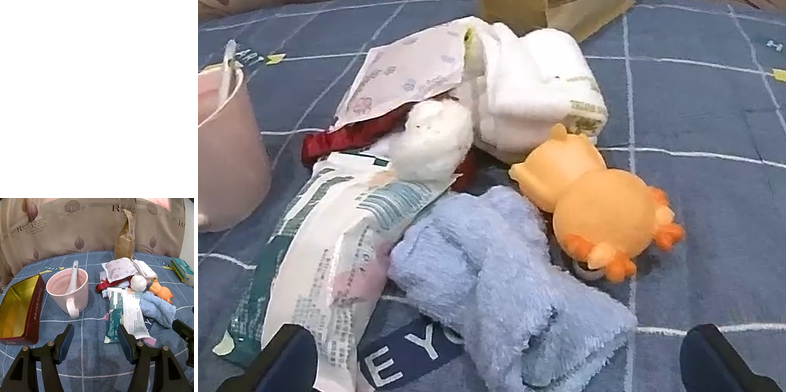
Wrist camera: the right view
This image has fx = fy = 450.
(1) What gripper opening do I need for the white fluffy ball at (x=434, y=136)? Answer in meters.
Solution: 0.041 meters
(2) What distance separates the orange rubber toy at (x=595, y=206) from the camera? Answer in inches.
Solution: 7.8 inches
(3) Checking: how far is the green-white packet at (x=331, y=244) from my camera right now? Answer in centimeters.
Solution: 19.4 centimeters
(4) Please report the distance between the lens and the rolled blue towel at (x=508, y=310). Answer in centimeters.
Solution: 16.7 centimeters
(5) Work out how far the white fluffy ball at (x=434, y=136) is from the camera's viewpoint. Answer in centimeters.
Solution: 21.9 centimeters
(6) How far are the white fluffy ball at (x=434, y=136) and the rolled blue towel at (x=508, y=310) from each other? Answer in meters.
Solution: 0.095 meters
